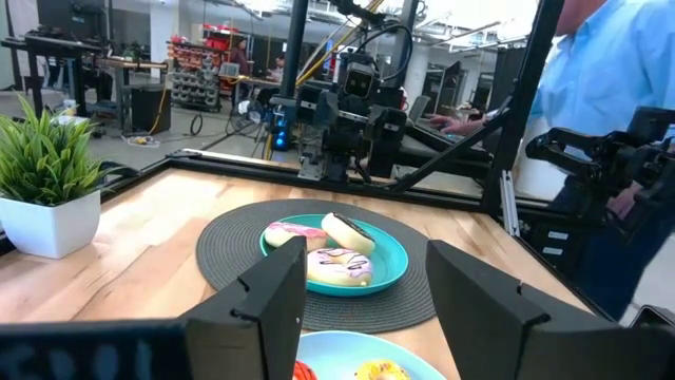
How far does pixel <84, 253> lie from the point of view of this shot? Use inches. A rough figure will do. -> 13 inches.
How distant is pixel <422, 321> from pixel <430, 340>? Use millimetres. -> 23 millimetres.
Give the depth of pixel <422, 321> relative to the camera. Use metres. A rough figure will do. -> 0.32 metres.
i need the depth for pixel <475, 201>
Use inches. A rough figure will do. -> 26 inches.
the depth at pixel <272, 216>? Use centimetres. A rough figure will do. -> 45 centimetres.
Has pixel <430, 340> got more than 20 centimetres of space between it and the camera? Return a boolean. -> True
